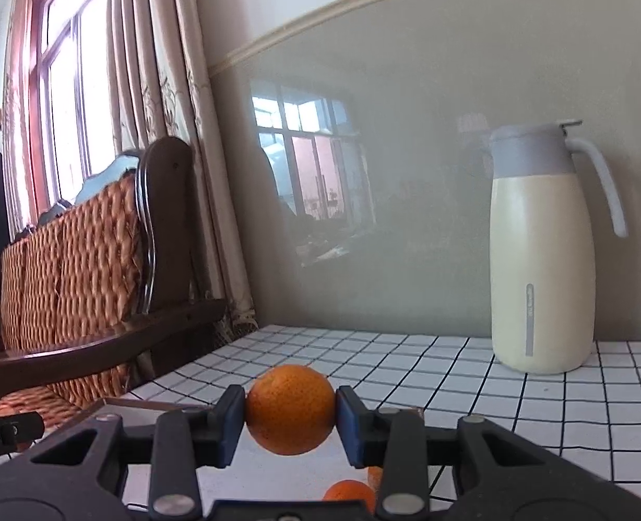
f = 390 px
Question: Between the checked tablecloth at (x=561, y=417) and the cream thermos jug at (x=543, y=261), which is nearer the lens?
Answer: the checked tablecloth

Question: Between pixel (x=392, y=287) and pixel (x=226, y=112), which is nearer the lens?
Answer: pixel (x=392, y=287)

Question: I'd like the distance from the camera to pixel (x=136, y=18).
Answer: 73.0 cm

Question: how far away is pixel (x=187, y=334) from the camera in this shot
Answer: 67.8 cm

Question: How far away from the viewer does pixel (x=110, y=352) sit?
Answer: 51.8 cm

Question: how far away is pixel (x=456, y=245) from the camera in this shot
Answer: 54.5 cm

